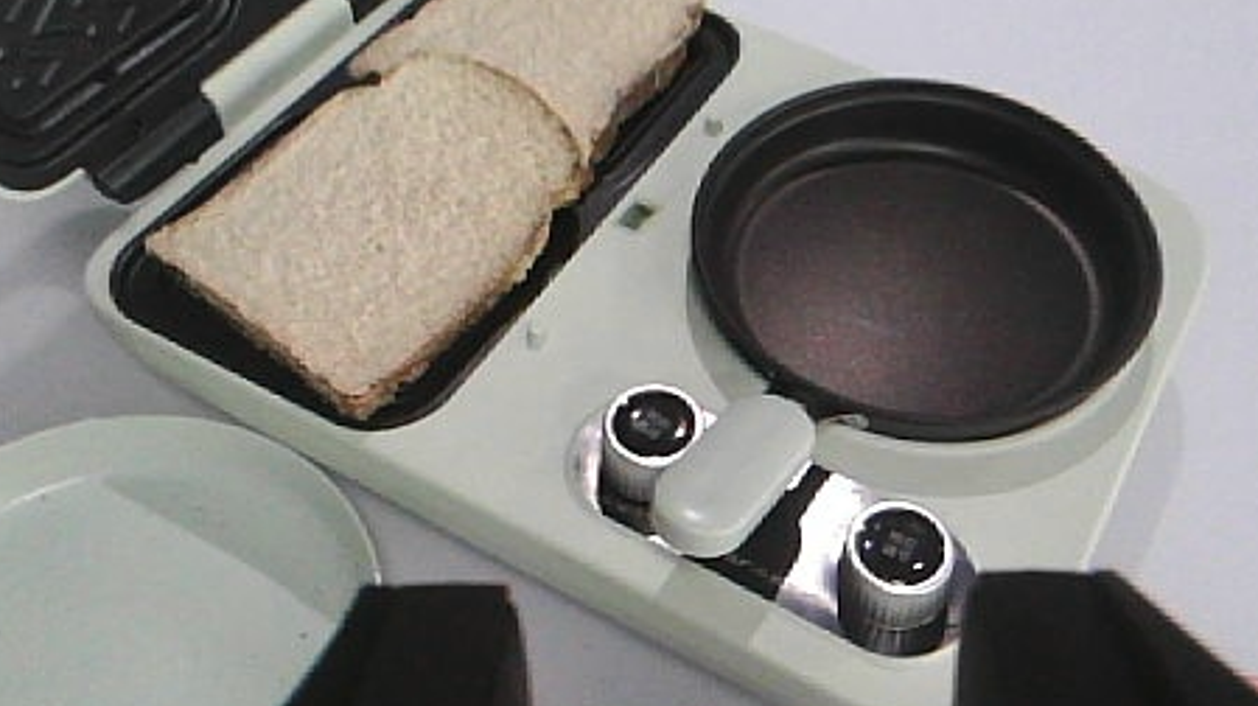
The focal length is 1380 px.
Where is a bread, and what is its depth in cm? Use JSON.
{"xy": [390, 219], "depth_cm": 48.3}
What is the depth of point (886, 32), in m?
0.68
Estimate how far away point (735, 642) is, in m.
0.40
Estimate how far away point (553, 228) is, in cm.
50.6
